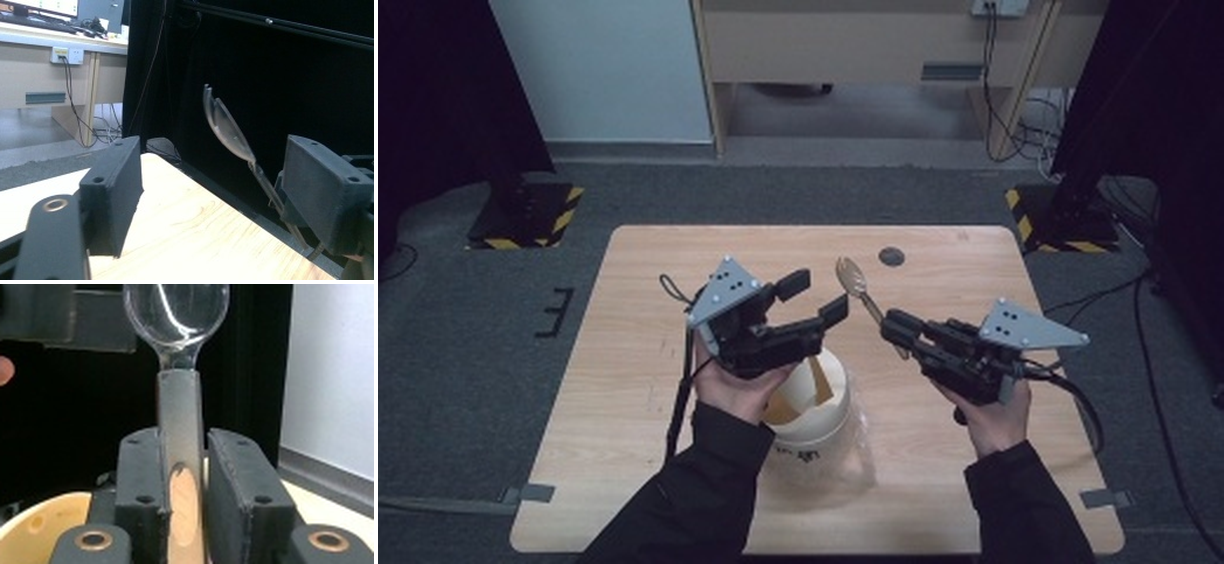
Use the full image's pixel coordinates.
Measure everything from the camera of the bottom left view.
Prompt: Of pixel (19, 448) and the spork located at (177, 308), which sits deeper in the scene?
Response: pixel (19, 448)

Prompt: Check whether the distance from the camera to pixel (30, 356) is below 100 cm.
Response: no

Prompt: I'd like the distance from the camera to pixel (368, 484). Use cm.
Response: about 180.1 cm

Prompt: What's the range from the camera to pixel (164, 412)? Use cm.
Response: about 9.6 cm

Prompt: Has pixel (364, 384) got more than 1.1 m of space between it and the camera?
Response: yes

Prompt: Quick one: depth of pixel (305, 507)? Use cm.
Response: about 61.7 cm

